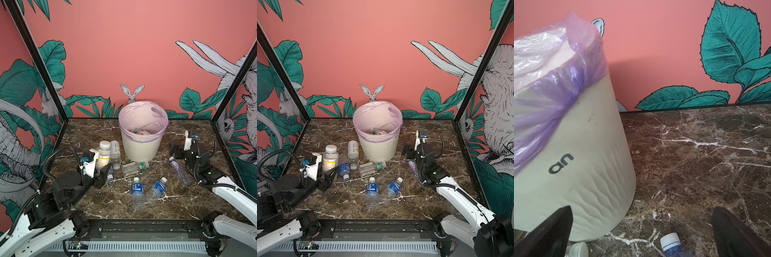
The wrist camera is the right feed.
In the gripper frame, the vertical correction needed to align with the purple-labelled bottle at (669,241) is 167 mm down.
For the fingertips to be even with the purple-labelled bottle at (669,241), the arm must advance 74 mm.
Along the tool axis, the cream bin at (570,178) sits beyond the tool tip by 55 mm.
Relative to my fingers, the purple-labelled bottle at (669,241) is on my right.
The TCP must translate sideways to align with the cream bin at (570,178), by 72 mm to the left.
